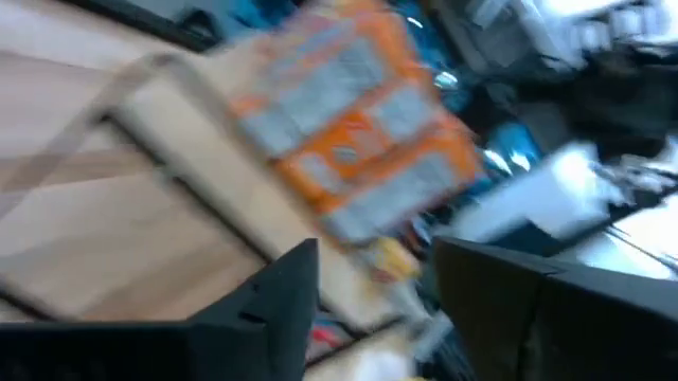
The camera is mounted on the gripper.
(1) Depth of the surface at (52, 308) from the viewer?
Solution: 8.7 in
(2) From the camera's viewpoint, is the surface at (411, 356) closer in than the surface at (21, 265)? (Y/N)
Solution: N
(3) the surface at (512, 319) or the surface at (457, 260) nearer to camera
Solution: The surface at (512, 319)
